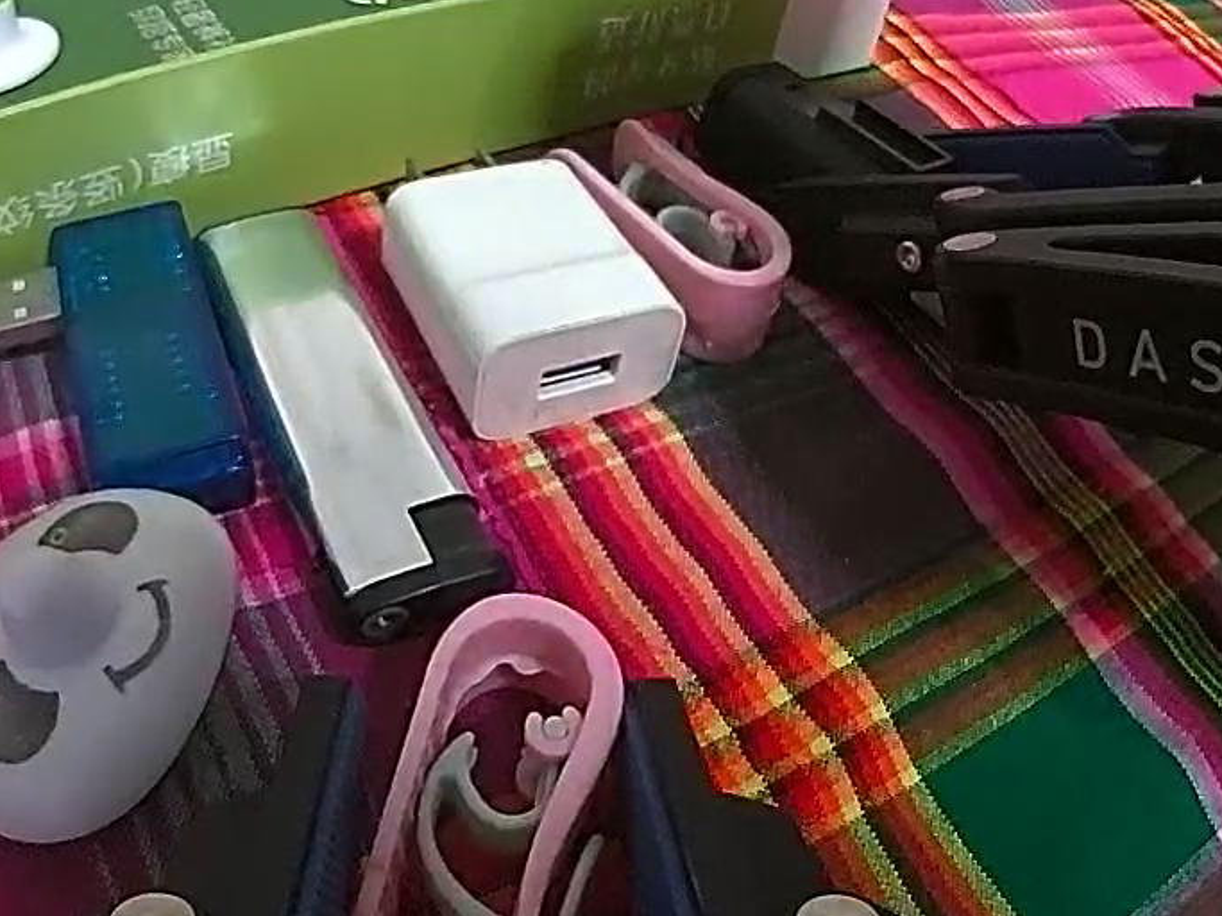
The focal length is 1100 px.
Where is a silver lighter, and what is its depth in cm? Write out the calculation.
Pixel: (346, 448)
Opposite edges: (267, 451), (404, 385)
Size in pixels = sqrt((404 - 267)^2 + (451 - 385)^2) = 152 px
Actual size: about 2.1 cm
Depth = focal length * actual size / size in pixels = 1100 * 2.1 / 152 = 15.2 cm
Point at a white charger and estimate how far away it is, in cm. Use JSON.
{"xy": [541, 306], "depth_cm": 14.9}
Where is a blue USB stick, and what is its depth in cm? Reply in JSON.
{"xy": [151, 358], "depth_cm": 14.5}
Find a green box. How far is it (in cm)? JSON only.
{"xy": [195, 165], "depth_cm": 16.8}
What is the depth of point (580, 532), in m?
0.148
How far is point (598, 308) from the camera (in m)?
0.150
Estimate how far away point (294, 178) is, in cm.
18.1
